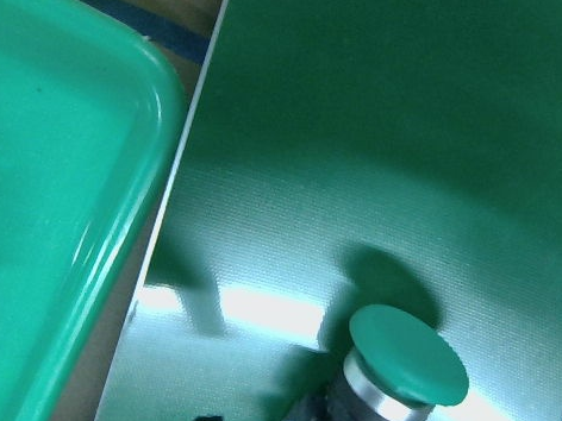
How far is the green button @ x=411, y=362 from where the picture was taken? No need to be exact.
Roughly 15 cm.

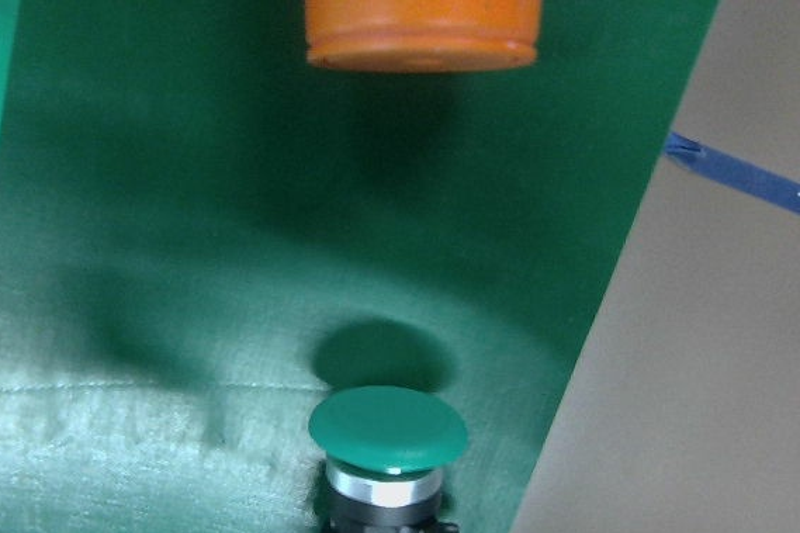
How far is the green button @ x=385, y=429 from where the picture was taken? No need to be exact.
Roughly 16 cm.

